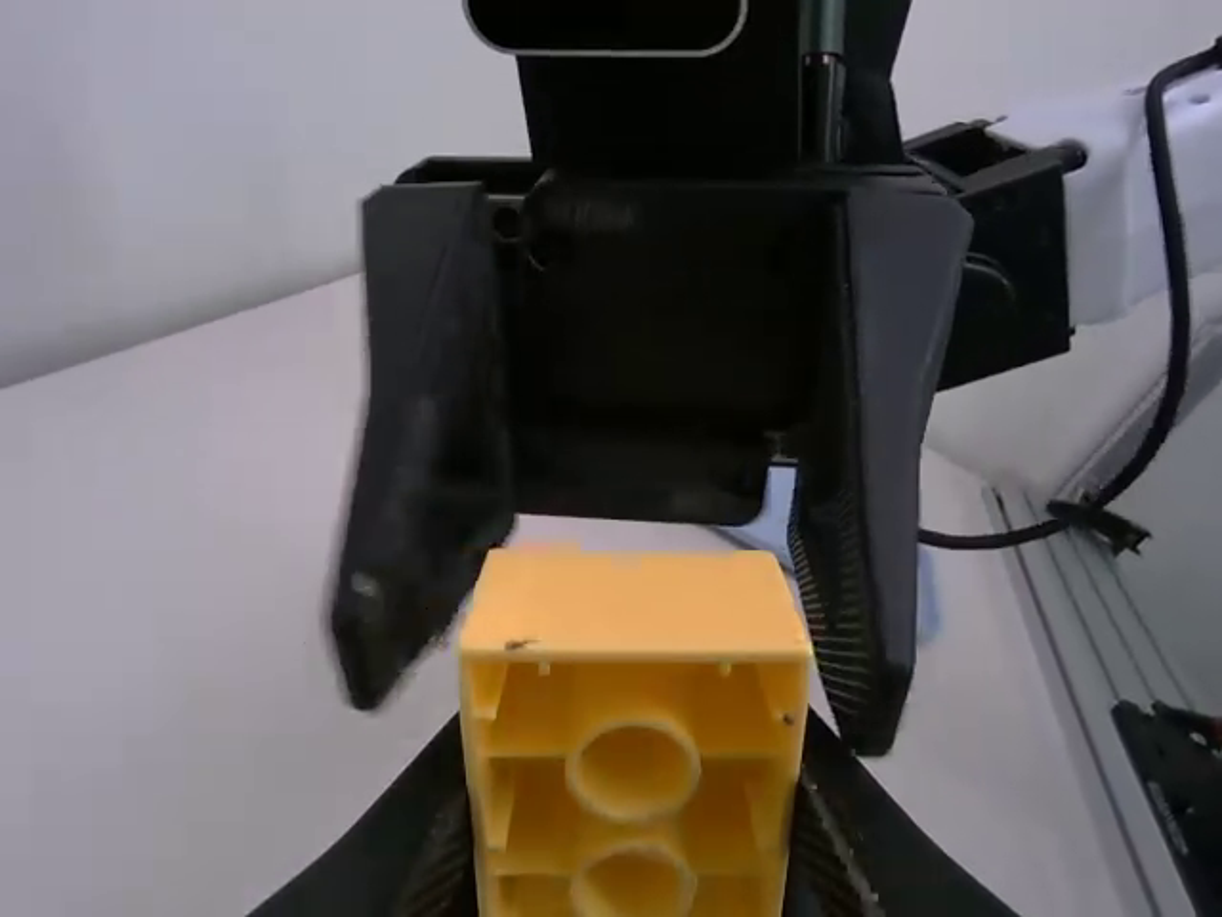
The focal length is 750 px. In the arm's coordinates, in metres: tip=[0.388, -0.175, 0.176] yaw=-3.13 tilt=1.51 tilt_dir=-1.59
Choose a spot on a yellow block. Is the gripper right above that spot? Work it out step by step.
Yellow block: pixel (634, 604)
Going straight down, the gripper lands at: (631, 736)
Offset right in the picture ≈ -0.010 m
Offset up in the picture ≈ -0.007 m, ignoring height (the point only appears above the landing spot because of the viewpoint)
Picture right, in the arm's axes = (cos(yaw), sin(yaw)) = (cos(-3.13), sin(-3.13)) = (-1.000, -0.012)
Picture up, in the arm's axes = (-sin(yaw), cos(yaw)) = (0.012, -1.000)
Move = offset right × picture right + offset up × picture up = -0.010 × (-1.000, -0.012) + (-0.007) × (0.012, -1.000) = (0.010, 0.007) m
Goal = tip + move = (0.388, -0.175) + (0.010, 0.007) = (0.398, -0.168) m
Distance to move = √(0.010² + 0.007²) = 0.012 m
Lined up (within 0.02 m)? 0.012 < 0.02, so yes
